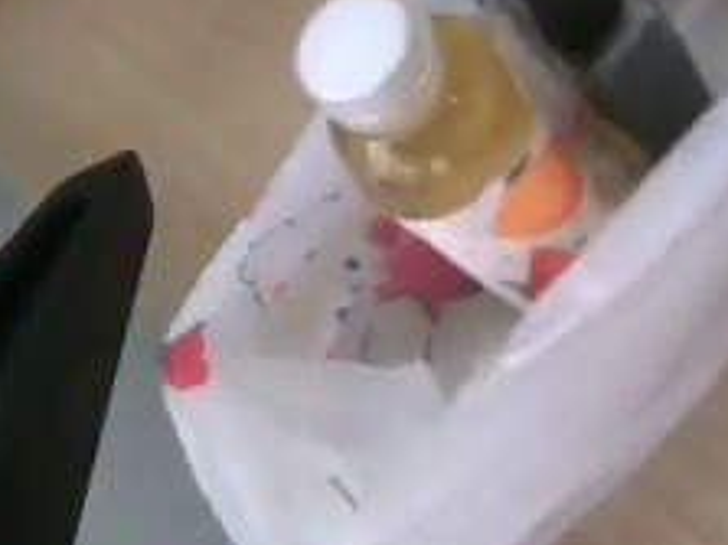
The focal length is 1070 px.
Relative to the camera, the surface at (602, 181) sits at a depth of 44 cm.
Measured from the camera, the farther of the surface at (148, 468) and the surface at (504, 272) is the surface at (148, 468).
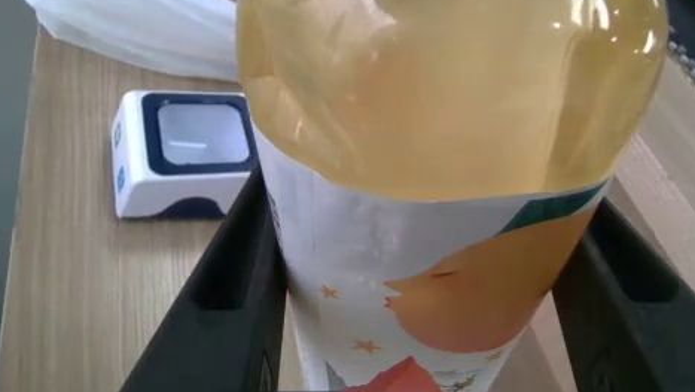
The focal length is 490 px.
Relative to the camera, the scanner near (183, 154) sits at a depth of 38 cm.
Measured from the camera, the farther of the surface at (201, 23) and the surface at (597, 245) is the surface at (201, 23).
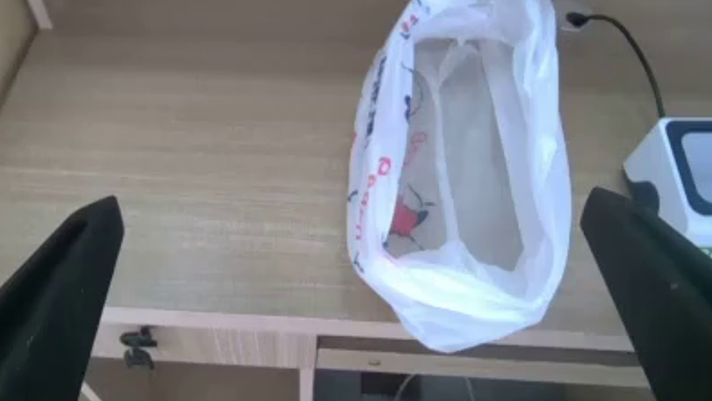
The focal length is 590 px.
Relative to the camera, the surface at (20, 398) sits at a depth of 8 cm.
